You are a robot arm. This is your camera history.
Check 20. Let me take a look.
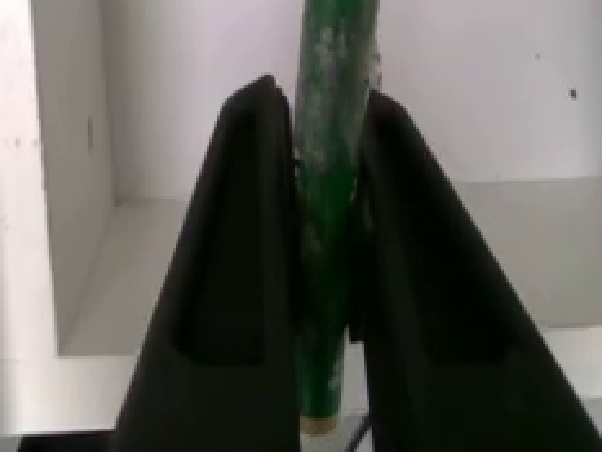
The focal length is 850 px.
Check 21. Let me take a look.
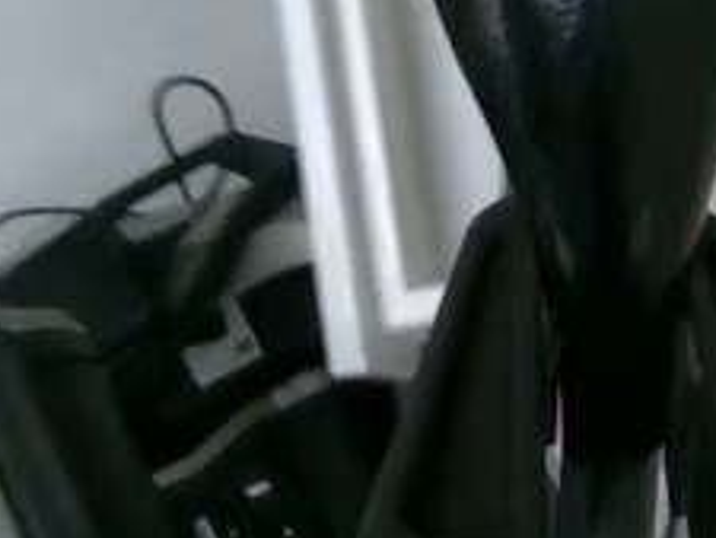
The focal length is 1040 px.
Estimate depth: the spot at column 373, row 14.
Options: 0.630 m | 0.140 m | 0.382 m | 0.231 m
0.630 m
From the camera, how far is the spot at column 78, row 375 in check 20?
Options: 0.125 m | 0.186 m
0.186 m
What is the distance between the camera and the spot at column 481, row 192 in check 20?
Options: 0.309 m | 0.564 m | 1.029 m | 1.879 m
0.309 m
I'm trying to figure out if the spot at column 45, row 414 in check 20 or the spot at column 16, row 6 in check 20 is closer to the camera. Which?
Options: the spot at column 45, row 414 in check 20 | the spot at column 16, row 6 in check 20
the spot at column 16, row 6 in check 20
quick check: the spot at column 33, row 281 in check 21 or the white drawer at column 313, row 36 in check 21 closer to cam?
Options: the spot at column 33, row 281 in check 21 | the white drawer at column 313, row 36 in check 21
the white drawer at column 313, row 36 in check 21
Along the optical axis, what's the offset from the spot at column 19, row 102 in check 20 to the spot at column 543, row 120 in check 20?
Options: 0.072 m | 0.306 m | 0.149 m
0.149 m
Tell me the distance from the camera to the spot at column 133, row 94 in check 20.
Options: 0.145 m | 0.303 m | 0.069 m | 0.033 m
0.303 m
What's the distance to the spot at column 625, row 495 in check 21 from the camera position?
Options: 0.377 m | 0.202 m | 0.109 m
0.109 m
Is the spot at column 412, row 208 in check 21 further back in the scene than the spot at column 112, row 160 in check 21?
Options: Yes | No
No
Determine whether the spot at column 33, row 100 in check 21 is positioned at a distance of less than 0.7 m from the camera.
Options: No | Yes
No
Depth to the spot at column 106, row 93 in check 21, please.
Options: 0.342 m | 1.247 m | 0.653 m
1.247 m
